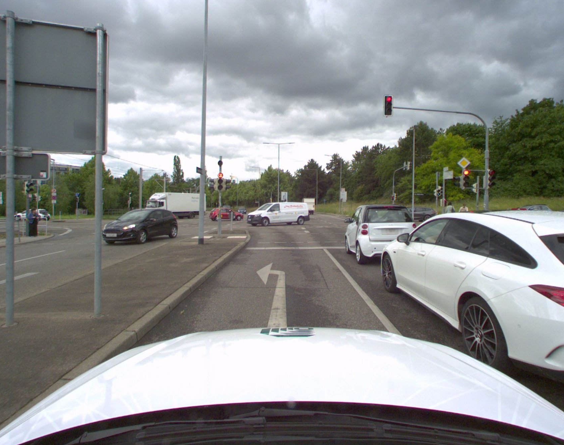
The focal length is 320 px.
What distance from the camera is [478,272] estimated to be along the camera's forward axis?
302 cm

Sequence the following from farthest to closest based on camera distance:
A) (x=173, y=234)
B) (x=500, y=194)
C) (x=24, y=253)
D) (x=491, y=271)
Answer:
(x=500, y=194), (x=173, y=234), (x=24, y=253), (x=491, y=271)

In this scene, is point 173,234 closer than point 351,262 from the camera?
No

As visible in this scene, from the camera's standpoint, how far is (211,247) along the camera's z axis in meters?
10.7

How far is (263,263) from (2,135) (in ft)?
19.7

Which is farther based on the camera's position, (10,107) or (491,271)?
(10,107)

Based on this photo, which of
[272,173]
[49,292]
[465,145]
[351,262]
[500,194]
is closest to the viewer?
[49,292]

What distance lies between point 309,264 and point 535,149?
58.6 m

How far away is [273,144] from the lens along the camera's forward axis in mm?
49957

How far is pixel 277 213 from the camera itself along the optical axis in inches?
1013

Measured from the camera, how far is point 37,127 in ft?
13.2

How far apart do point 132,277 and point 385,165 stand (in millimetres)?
67854

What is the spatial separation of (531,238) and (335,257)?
6784mm

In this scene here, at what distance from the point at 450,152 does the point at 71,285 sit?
60276mm

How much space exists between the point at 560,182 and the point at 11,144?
62.5 m

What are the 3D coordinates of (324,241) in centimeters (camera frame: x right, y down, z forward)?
(180, 76, 1371)

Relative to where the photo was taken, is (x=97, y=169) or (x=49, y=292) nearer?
(x=97, y=169)

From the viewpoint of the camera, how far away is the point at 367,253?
8.17m

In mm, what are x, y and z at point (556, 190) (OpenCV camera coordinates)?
(41348, -4832, 48602)

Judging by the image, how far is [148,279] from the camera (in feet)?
20.2

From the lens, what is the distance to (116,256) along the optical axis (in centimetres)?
1001

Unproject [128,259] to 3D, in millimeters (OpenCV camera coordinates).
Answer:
(-4192, 984, 8924)

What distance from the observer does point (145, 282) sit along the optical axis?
6.00 metres
